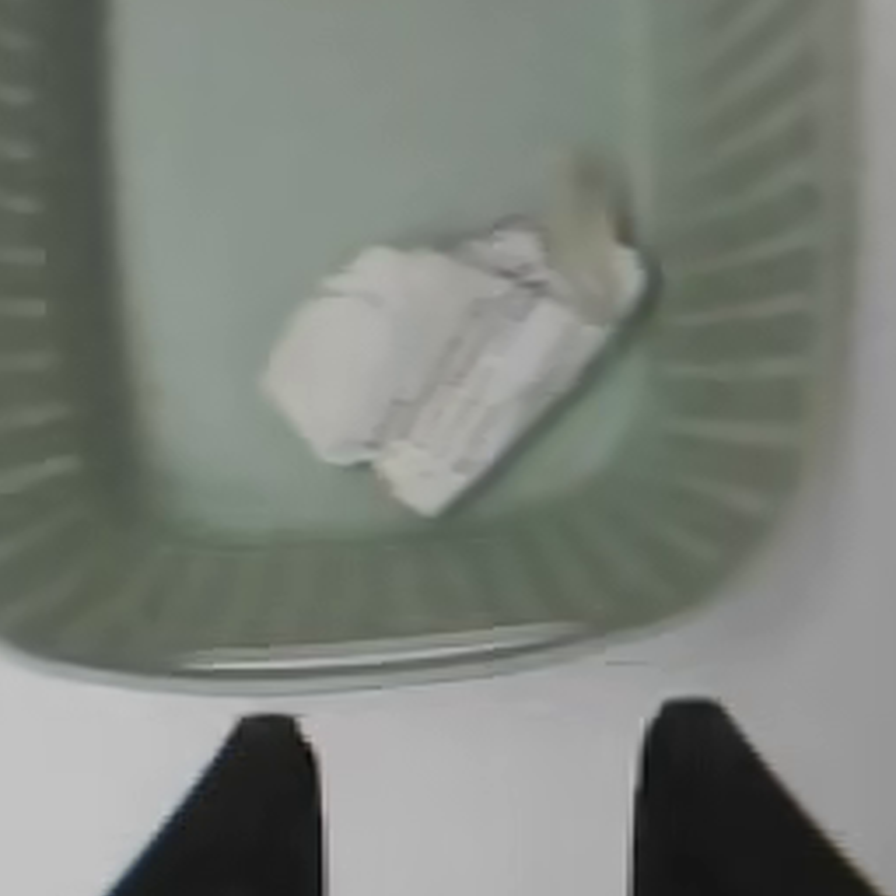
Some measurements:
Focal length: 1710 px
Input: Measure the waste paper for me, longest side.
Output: approximately 79 millimeters
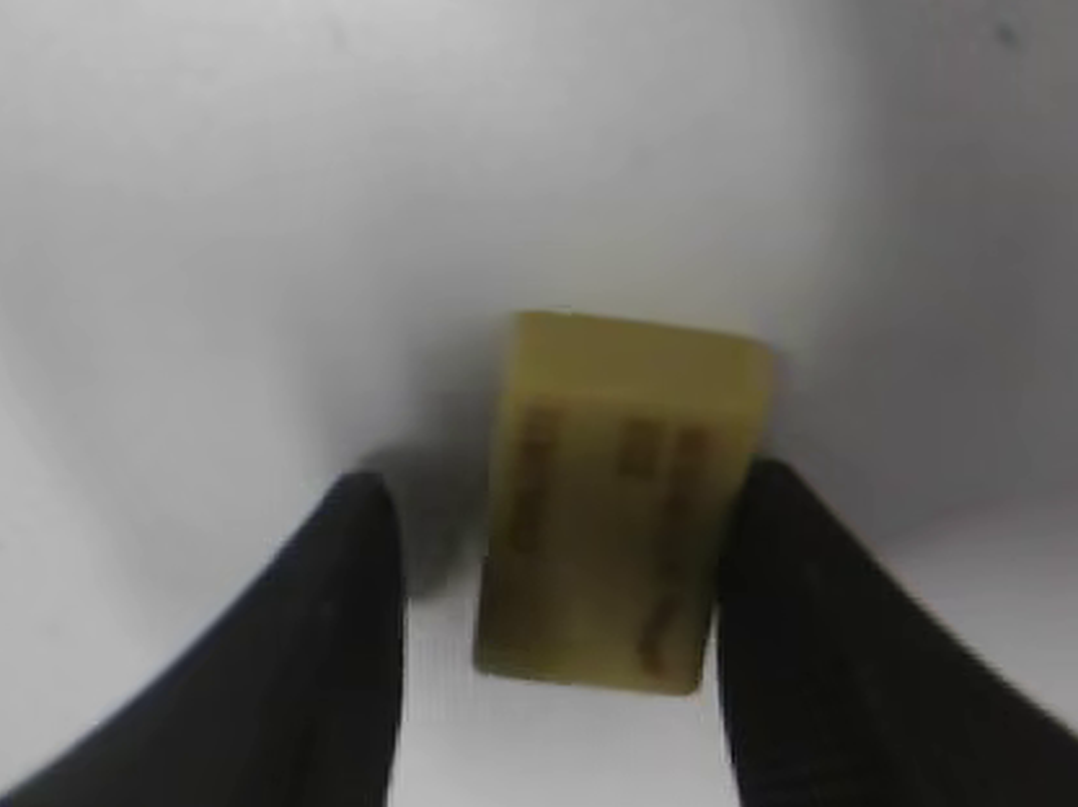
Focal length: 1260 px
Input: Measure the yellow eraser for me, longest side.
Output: approximately 32 millimeters
